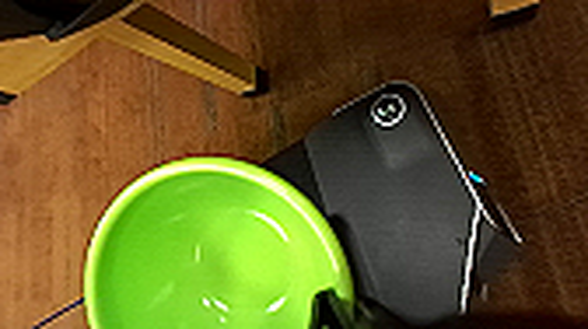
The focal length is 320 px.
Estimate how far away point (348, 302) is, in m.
0.14
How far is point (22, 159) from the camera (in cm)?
204.1
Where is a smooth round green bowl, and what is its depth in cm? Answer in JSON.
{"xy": [215, 253], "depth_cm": 16.4}
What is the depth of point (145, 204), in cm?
14.5
